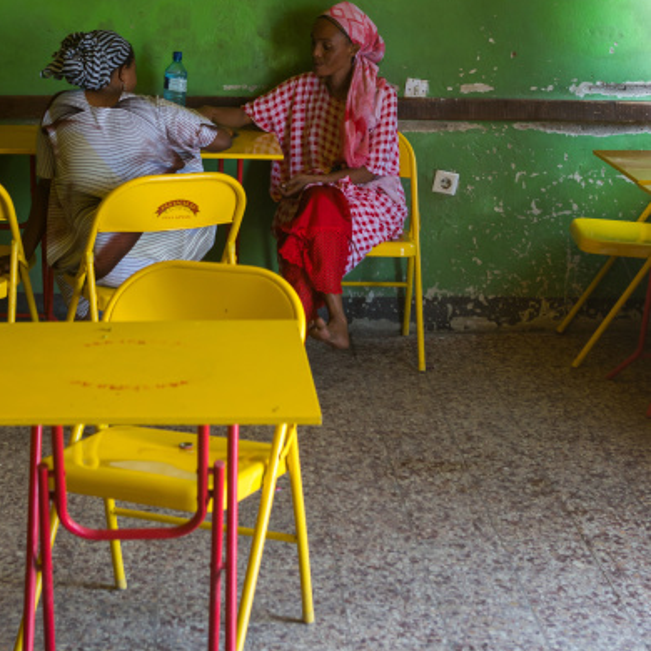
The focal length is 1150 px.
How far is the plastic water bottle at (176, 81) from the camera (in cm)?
446.1
